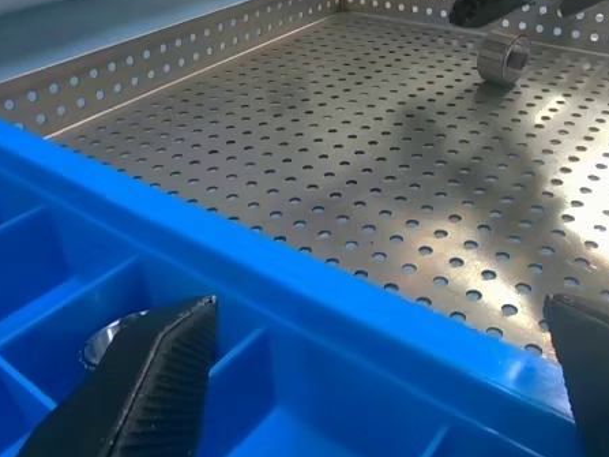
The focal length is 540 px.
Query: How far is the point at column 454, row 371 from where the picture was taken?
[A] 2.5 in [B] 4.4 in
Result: [B]
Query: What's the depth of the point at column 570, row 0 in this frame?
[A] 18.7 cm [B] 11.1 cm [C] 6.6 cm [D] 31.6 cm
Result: [D]
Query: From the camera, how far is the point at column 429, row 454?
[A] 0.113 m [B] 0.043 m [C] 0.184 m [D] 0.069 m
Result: [A]
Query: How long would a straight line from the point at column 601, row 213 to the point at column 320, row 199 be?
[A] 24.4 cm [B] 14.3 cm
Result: [B]
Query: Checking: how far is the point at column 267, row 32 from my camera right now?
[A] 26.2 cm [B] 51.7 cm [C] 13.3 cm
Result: [B]
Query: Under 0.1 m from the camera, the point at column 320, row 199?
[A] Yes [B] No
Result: [B]
